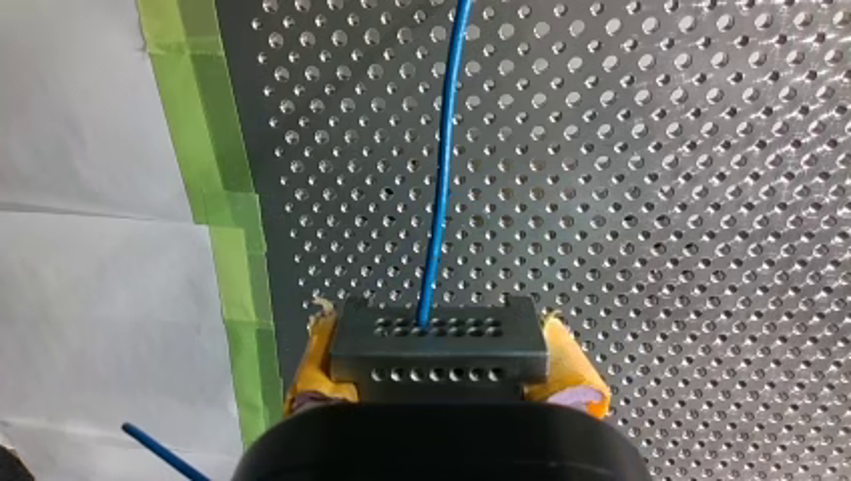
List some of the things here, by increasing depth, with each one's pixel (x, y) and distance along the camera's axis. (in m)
green tape: [181, 37], 0.377 m
white paper sheet: [83, 127], 0.416 m
white paper sheet: [105, 323], 0.506 m

